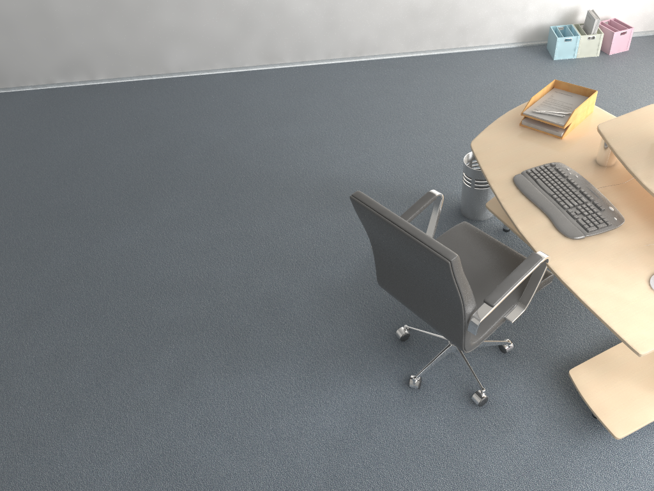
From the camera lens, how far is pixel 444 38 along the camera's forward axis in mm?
5074

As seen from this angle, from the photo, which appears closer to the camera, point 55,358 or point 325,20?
point 55,358

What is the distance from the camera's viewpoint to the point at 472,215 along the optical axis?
3.41 m

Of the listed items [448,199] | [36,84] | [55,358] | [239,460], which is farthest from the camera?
[36,84]

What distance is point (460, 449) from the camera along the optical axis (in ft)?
7.82

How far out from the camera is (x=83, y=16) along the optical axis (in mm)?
5088

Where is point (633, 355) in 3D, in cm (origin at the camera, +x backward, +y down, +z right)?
(-246, 48, 133)

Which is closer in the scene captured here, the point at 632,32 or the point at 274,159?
the point at 274,159

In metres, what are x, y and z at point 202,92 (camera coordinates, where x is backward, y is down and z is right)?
(-5.12, -1.38, -1.13)

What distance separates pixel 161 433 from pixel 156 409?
14 cm

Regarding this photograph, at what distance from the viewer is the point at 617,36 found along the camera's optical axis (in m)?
4.68

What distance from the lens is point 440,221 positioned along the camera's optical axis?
11.3 feet

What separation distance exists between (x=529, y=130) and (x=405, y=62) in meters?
2.57

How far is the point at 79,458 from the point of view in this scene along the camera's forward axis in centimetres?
255

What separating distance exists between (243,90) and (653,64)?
342 cm

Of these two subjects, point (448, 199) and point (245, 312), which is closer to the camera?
point (245, 312)

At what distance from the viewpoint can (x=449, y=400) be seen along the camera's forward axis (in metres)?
2.56

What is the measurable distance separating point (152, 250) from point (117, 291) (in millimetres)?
366

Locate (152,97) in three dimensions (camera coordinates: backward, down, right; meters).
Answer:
(-5.15, -1.34, -1.58)

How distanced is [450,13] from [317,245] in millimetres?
2761

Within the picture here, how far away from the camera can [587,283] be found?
79.6 inches

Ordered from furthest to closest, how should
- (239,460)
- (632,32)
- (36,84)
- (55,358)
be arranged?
(36,84), (632,32), (55,358), (239,460)

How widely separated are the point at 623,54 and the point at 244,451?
14.5 feet
